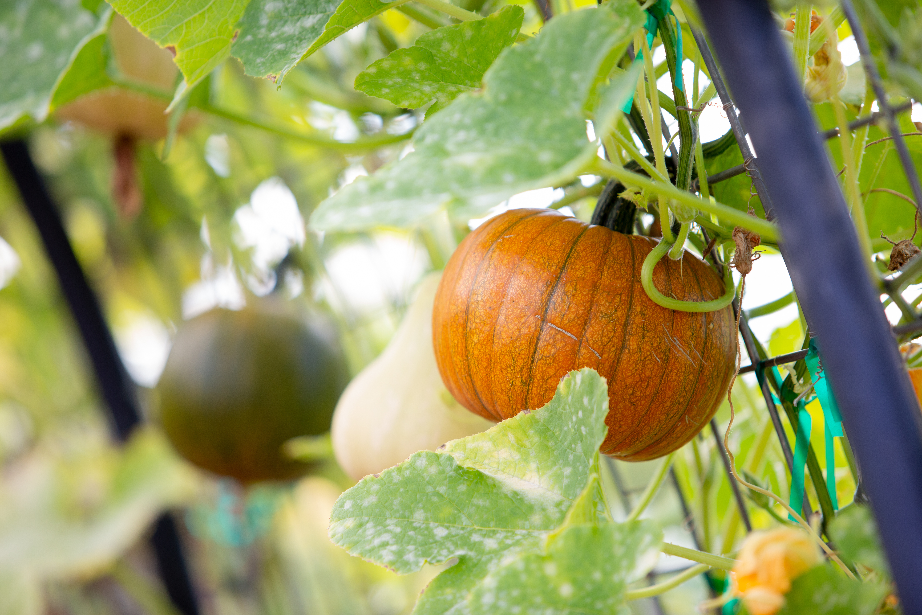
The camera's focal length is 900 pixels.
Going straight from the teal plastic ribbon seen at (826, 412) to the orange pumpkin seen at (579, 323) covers 5.2 in.
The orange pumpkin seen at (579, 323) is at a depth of 19.2 in.
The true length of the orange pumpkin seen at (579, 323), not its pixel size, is 6.6 in.
